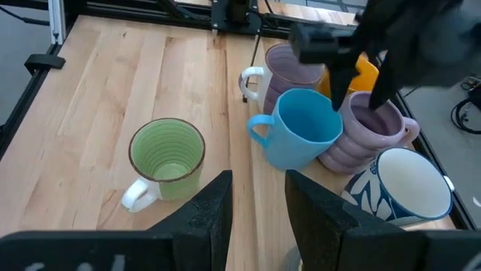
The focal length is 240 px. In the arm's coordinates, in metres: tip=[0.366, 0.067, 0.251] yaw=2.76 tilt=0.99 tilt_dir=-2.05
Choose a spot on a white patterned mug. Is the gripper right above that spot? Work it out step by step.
White patterned mug: pixel (400, 189)
Where the gripper would land: (215, 265)
Error right in the image: about 0.185 m
Error up in the image: about 0.058 m
Image right, in the arm's axes = (cos(yaw), sin(yaw)) = (cos(2.76), sin(2.76)) = (-0.928, 0.372)
Image up, in the arm's axes = (-sin(yaw), cos(yaw)) = (-0.372, -0.928)
Move = error right * image right + error up * image up = 0.185 * (-0.928, 0.372) + 0.058 * (-0.372, -0.928) = (-0.193, 0.015) m
New position = tip + move = (0.366, 0.067) + (-0.193, 0.015) = (0.173, 0.082) m
Distance to move = sqrt((-0.193)^2 + 0.015^2) = 0.194 m
Lined up (within 0.02 m)? 0.194 >= 0.02, so no
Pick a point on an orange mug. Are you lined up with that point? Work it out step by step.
Orange mug: pixel (363, 82)
Where the gripper would land: (215, 265)
Error right in the image: about 0.212 m
Error up in the image: about 0.249 m
Image right, in the arm's axes = (cos(yaw), sin(yaw)) = (cos(2.76), sin(2.76)) = (-0.928, 0.372)
Image up, in the arm's axes = (-sin(yaw), cos(yaw)) = (-0.372, -0.928)
Move = error right * image right + error up * image up = 0.212 * (-0.928, 0.372) + 0.249 * (-0.372, -0.928) = (-0.289, -0.152) m
New position = tip + move = (0.366, 0.067) + (-0.289, -0.152) = (0.077, -0.085) m
Distance to move = sqrt((-0.289)^2 + (-0.152)^2) = 0.327 m
Lined up (within 0.02 m)? 0.327 >= 0.02, so no
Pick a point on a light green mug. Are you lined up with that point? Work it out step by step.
Light green mug: pixel (167, 143)
Where the gripper would land: (215, 265)
Error right in the image: about -0.080 m
Error up in the image: about 0.139 m
Image right, in the arm's axes = (cos(yaw), sin(yaw)) = (cos(2.76), sin(2.76)) = (-0.928, 0.372)
Image up, in the arm's axes = (-sin(yaw), cos(yaw)) = (-0.372, -0.928)
Move = error right * image right + error up * image up = -0.080 * (-0.928, 0.372) + 0.139 * (-0.372, -0.928) = (0.023, -0.159) m
New position = tip + move = (0.366, 0.067) + (0.023, -0.159) = (0.389, -0.092) m
Distance to move = sqrt(0.023^2 + (-0.159)^2) = 0.161 m
Lined up (within 0.02 m)? 0.161 >= 0.02, so no
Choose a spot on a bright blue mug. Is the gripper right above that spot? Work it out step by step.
Bright blue mug: pixel (304, 123)
Where the gripper would land: (215, 265)
Error right in the image: about 0.110 m
Error up in the image: about 0.172 m
Image right, in the arm's axes = (cos(yaw), sin(yaw)) = (cos(2.76), sin(2.76)) = (-0.928, 0.372)
Image up, in the arm's axes = (-sin(yaw), cos(yaw)) = (-0.372, -0.928)
Move = error right * image right + error up * image up = 0.110 * (-0.928, 0.372) + 0.172 * (-0.372, -0.928) = (-0.166, -0.119) m
New position = tip + move = (0.366, 0.067) + (-0.166, -0.119) = (0.200, -0.052) m
Distance to move = sqrt((-0.166)^2 + (-0.119)^2) = 0.204 m
Lined up (within 0.02 m)? 0.204 >= 0.02, so no
